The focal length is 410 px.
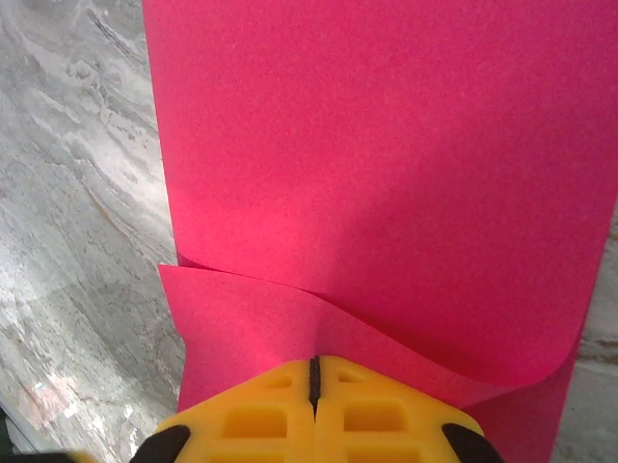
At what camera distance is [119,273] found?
5.53 inches

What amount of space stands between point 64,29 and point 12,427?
0.312 m

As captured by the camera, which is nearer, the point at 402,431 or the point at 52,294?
the point at 402,431

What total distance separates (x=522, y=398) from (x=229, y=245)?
2.81 inches

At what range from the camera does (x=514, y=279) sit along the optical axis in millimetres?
66

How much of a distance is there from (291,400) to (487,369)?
3.6 centimetres

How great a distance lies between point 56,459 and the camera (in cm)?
11.0

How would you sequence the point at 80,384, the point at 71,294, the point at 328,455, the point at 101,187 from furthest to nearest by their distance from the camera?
the point at 80,384 → the point at 71,294 → the point at 101,187 → the point at 328,455

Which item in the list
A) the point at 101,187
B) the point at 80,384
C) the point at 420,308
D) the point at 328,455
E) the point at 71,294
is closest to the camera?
the point at 328,455

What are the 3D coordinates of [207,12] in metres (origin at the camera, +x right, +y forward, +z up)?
(-0.022, 0.086, 0.047)

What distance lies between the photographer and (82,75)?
0.120m

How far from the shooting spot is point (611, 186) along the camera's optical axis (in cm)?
5.4

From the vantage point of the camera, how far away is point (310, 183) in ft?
0.276

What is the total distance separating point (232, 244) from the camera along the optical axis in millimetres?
103

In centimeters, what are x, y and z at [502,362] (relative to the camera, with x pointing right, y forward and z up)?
(3.4, 7.1, -2.3)

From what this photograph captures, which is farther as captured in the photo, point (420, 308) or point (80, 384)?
point (80, 384)

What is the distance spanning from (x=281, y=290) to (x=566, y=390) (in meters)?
0.059

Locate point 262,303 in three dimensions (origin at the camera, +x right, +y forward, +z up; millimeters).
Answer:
(-12, 102, -18)

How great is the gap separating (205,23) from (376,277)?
0.216ft

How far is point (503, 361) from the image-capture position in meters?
0.071

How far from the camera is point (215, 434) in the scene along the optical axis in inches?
2.46

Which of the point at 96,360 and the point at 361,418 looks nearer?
the point at 361,418

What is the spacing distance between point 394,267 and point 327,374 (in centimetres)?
2.6
